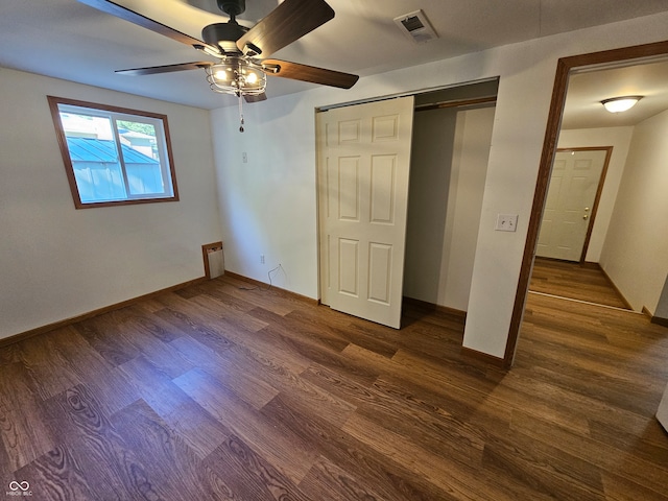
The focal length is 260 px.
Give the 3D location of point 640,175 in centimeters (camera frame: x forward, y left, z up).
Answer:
(329, -381, 93)

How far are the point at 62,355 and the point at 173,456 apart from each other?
160 centimetres

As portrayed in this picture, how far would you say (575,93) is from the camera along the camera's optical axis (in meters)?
2.46

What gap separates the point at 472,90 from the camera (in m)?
2.29

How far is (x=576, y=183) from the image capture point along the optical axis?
4.25 metres

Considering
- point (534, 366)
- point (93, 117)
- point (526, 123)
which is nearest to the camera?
point (526, 123)

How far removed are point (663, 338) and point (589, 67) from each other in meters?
2.55

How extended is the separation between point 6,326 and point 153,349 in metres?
1.29

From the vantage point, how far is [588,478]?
129 centimetres

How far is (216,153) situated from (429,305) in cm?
331

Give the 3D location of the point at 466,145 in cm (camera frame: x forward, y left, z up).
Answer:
(245, -122, 97)

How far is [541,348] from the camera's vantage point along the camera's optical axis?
227cm

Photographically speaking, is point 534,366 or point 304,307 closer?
point 534,366

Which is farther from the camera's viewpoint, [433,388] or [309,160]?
[309,160]

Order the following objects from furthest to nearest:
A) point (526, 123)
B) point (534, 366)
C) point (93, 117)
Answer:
point (93, 117) → point (534, 366) → point (526, 123)

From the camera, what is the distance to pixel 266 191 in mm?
3152

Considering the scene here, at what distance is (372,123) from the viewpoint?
7.44ft

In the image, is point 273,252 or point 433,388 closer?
point 433,388

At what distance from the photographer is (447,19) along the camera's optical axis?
1389 mm

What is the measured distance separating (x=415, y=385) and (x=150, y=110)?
3783 mm

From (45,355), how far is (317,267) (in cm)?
241

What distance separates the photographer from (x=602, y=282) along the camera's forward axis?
372cm

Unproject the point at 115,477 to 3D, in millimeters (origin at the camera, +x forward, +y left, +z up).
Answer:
(1307, 1080, -1121)
